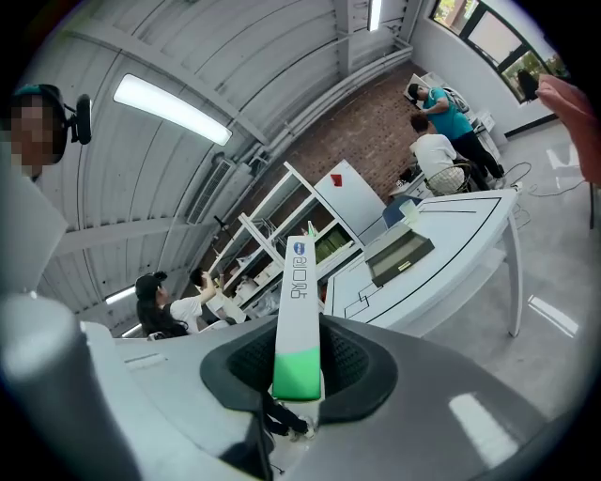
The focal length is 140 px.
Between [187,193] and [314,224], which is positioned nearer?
[187,193]

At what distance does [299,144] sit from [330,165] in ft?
2.324

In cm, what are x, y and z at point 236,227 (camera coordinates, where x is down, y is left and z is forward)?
(-34.4, 137.8, 285.2)

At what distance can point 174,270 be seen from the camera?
3173 mm

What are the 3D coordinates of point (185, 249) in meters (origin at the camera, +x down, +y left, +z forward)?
(0.137, 2.911, 2.998)

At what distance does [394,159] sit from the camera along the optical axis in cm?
189.9

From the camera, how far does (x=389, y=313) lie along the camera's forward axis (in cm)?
32.9

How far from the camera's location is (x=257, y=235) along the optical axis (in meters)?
2.031

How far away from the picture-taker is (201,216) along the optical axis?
2199mm

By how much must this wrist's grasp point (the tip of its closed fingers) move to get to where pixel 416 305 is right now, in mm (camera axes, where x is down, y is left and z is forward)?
(99, -291, 169)

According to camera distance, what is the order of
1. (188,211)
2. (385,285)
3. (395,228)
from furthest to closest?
(188,211) → (395,228) → (385,285)

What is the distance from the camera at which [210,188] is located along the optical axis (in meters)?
1.930

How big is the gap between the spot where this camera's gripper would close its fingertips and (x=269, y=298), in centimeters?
225.8

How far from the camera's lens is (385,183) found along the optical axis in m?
2.023

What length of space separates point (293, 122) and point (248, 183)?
1.314m

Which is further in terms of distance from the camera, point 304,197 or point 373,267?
point 304,197

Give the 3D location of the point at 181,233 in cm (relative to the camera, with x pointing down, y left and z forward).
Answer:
(-22.3, 251.5, 247.2)

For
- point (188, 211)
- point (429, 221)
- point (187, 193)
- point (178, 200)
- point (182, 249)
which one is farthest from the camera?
point (182, 249)

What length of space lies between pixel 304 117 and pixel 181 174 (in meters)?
2.051

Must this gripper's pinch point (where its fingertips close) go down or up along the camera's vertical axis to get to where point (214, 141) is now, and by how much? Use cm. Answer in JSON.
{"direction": "up", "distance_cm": 115.4}

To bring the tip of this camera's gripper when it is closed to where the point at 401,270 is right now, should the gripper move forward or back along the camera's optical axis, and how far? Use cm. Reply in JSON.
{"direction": "forward", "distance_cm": 29.3}

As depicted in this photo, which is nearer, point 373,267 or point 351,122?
point 373,267

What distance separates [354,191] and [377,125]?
154.0 centimetres

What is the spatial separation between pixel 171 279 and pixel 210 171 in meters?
3.590

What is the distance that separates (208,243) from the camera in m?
3.105

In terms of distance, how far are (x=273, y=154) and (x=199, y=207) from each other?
5.012 feet

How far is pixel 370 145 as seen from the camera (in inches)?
76.93
